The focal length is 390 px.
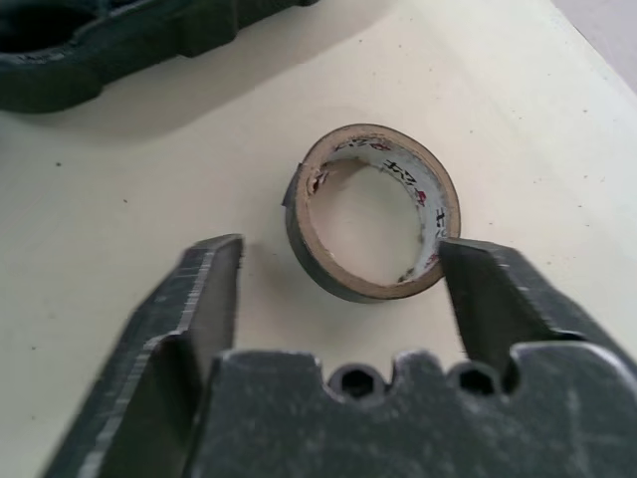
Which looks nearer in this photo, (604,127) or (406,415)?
(406,415)

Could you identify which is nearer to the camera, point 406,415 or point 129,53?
point 406,415

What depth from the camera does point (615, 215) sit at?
135 millimetres

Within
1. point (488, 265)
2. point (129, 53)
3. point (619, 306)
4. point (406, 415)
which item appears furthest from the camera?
point (619, 306)

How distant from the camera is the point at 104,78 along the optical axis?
0.350 feet

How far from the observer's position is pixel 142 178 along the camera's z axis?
0.109m

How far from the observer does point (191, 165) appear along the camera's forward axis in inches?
4.43

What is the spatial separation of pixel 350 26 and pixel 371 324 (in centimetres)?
10.0

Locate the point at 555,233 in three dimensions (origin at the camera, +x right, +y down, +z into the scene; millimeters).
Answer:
(79, -1, 129)

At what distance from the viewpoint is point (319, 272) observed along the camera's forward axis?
0.104 metres

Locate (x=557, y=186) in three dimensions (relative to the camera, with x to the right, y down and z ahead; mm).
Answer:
(83, -17, 134)

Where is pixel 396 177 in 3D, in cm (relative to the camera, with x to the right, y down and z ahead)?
(2.6, -1.9, 12.7)

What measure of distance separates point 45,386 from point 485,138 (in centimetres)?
14.6

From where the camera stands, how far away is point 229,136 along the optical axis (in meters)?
0.117

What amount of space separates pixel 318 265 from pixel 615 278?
4.03 inches

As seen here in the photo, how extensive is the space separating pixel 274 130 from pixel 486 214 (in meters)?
0.072

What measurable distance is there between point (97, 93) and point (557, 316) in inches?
4.80

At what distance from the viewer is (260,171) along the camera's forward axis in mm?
117

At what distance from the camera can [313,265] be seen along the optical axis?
10.4 cm

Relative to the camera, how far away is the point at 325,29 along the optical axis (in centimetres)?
13.3

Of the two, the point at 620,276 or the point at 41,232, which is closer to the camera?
the point at 41,232

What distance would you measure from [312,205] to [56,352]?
76 millimetres

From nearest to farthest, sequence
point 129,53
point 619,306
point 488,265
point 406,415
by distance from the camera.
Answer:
point 406,415 < point 488,265 < point 129,53 < point 619,306
